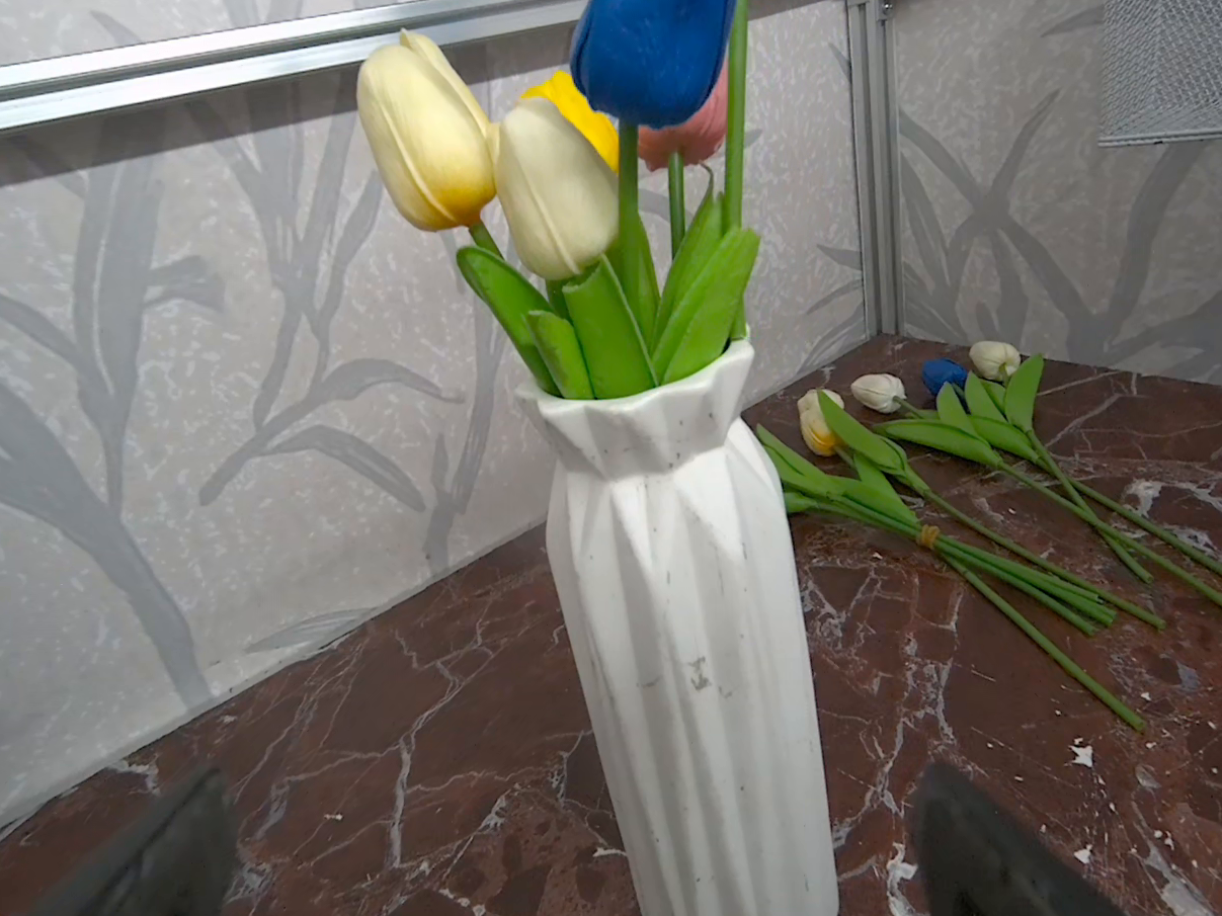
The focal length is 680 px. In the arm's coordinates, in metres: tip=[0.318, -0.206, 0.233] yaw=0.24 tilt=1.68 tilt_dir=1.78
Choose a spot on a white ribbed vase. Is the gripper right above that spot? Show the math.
White ribbed vase: at (691, 653)
Spot straight below the gripper: below the image
Offset right in the image ≈ 0.024 m
Offset up in the image ≈ 0.095 m
Image right, in the arm's axes = (cos(yaw), sin(yaw)) = (cos(0.24), sin(0.24)) = (0.971, 0.238)
Image up, in the arm's axes = (-sin(yaw), cos(yaw)) = (-0.238, 0.971)
Move = offset right × image right + offset up × image up = 0.024 × (0.971, 0.238) + 0.095 × (-0.238, 0.971) = (0.001, 0.098) m
Target = tip + move = (0.318, -0.206) + (0.001, 0.098) = (0.319, -0.108) m
Length of the move = √(0.001² + 0.098²) = 0.098 m
Lined up (within 0.02 m)? 0.098 ≥ 0.02, so no
